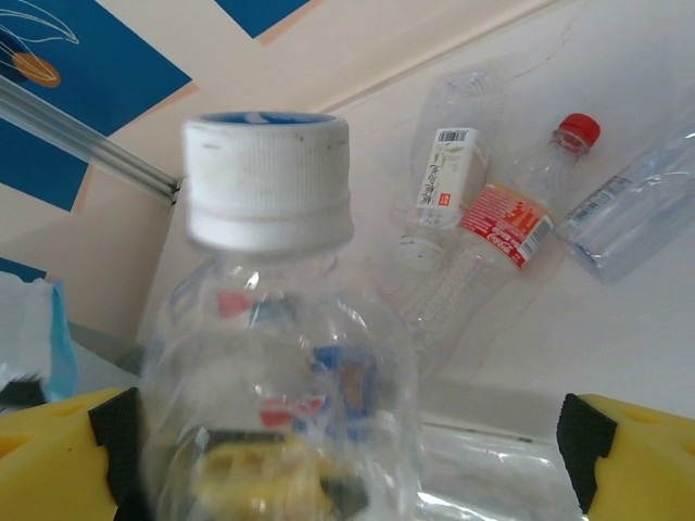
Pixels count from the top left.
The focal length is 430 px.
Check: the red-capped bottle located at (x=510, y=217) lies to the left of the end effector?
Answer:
No
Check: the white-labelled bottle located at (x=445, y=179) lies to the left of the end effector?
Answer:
No
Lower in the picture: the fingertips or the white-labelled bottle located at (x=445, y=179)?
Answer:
The fingertips
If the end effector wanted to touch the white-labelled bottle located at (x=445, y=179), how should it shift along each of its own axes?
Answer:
Right: 0.08 meters, down: 0.03 meters, forward: 0.29 meters
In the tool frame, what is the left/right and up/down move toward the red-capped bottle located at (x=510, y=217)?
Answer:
Right: 0.12 meters, down: 0.04 meters
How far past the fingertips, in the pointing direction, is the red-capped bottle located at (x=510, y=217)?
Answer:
0.22 meters
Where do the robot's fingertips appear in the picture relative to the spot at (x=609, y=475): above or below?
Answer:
Above
